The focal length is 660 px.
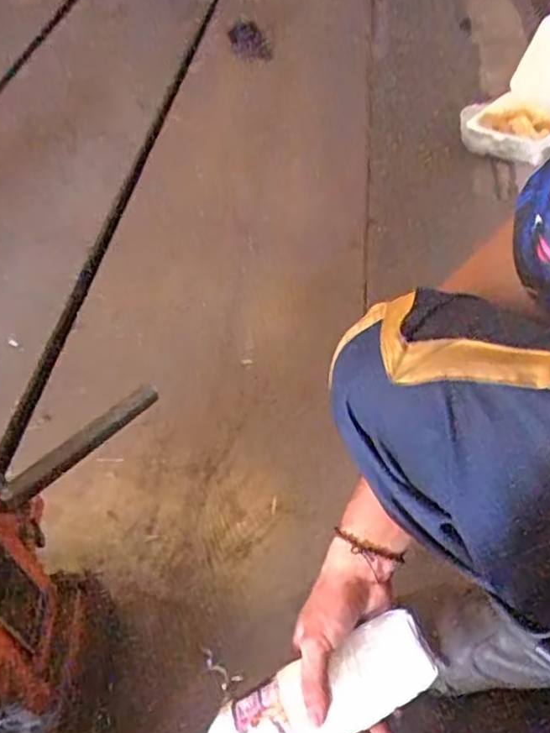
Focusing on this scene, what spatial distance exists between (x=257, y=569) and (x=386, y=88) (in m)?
1.518

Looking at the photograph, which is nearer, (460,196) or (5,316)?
(460,196)

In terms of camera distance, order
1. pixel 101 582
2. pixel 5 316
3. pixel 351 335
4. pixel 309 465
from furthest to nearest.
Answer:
pixel 5 316, pixel 309 465, pixel 101 582, pixel 351 335

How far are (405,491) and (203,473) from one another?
540mm

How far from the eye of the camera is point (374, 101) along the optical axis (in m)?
1.848

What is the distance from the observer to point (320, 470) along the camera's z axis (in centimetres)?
87.2

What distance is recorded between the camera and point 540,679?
1.941 ft

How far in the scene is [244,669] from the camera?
0.710m

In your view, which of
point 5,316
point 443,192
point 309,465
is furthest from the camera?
point 5,316

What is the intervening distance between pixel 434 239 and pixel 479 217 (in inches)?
3.95

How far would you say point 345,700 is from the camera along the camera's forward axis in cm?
50.9

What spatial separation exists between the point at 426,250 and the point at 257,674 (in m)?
0.881

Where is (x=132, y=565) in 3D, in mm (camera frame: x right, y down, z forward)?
(-175, 245, 814)

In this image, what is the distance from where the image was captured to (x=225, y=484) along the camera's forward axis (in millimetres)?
882

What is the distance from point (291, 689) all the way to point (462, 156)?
3.705ft

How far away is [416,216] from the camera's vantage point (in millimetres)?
1285

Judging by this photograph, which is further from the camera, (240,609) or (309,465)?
(309,465)

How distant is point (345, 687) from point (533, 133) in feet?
3.788

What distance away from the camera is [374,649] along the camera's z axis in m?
0.522

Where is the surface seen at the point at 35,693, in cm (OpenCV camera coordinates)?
(-22.4, 30.8, 62.0)

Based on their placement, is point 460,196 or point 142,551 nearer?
point 142,551

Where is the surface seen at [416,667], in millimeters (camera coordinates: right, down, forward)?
(113, 241, 512)

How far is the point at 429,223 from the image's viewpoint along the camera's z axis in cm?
129.2
